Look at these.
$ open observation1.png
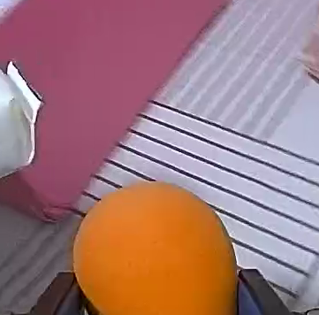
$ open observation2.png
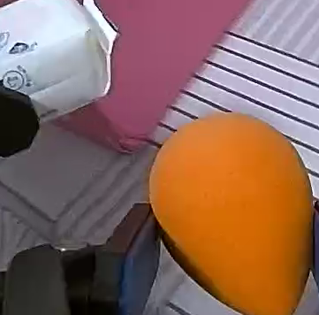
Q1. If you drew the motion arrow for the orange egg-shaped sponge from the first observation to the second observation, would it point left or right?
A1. right

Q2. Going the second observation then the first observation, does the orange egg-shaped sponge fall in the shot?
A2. yes

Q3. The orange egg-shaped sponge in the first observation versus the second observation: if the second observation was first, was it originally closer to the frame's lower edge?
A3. no

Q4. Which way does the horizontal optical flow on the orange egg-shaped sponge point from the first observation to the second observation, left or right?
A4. right

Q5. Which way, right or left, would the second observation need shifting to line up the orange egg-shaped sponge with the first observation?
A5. left

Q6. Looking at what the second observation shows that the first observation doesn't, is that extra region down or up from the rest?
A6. down

